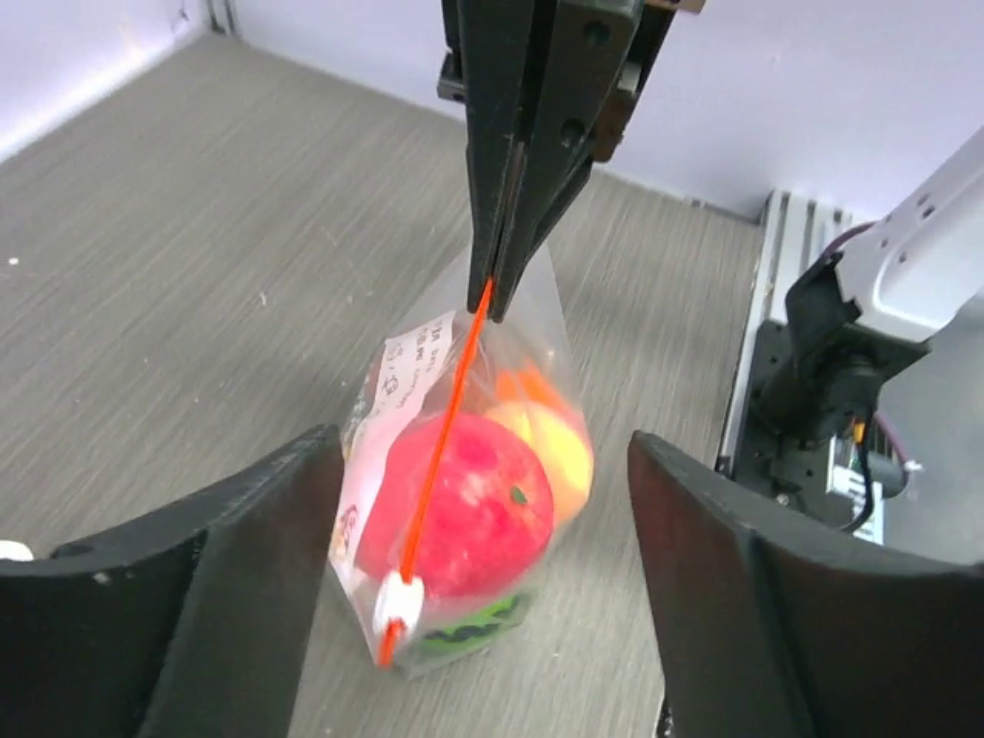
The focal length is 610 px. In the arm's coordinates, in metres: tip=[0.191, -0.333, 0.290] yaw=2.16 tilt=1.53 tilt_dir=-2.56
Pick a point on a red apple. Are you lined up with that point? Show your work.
Red apple: at (489, 511)
Spot straight below the gripper: (464, 541)
Offset right in the picture ≈ 0.009 m
Offset up in the picture ≈ 0.012 m
Picture right, in the arm's axes = (cos(yaw), sin(yaw)) = (cos(2.16), sin(2.16)) = (-0.556, 0.831)
Picture up, in the arm's axes = (-sin(yaw), cos(yaw)) = (-0.831, -0.556)
Move = offset right × picture right + offset up × picture up = 0.009 × (-0.556, 0.831) + 0.012 × (-0.831, -0.556) = (-0.015, 0.001) m
New position = tip + move = (0.191, -0.333) + (-0.015, 0.001) = (0.176, -0.332) m
Distance to move = √((-0.015)² + 0.001²) = 0.015 m
Lined up (within 0.02 m)? 0.015 < 0.02, so yes
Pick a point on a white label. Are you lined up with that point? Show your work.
White label: at (415, 357)
Spot straight below the gripper: (464, 541)
Offset right in the picture ≈ -0.023 m
Offset up in the picture ≈ 0.085 m
Picture right, in the arm's axes = (cos(yaw), sin(yaw)) = (cos(2.16), sin(2.16)) = (-0.556, 0.831)
Picture up, in the arm's axes = (-sin(yaw), cos(yaw)) = (-0.831, -0.556)
Move = offset right × picture right + offset up × picture up = -0.023 × (-0.556, 0.831) + 0.085 × (-0.831, -0.556) = (-0.058, -0.066) m
New position = tip + move = (0.191, -0.333) + (-0.058, -0.066) = (0.133, -0.399) m
Distance to move = √((-0.058)² + (-0.066)²) = 0.088 m
Lined up (within 0.02 m)? 0.088 ≥ 0.02, so no
